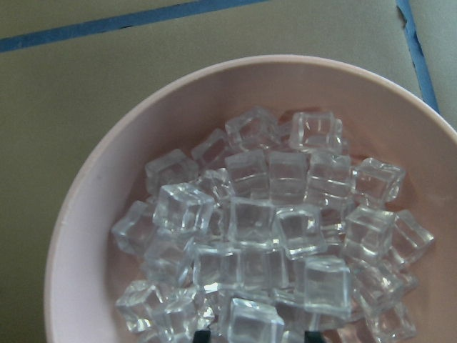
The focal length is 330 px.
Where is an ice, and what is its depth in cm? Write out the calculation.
Position in the image: (173, 168)
Opposite edges: (146, 179), (192, 161)
Size in pixels = √((192 - 146)² + (179 - 161)²) = 49 px
Physical size ≈ 2.8 cm
Distance from the camera = focal length · physical size / size in pixels = 330 · 2.8 / 49 = 18.9 cm
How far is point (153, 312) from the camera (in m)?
0.17
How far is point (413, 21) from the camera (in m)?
0.26
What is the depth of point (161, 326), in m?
0.17
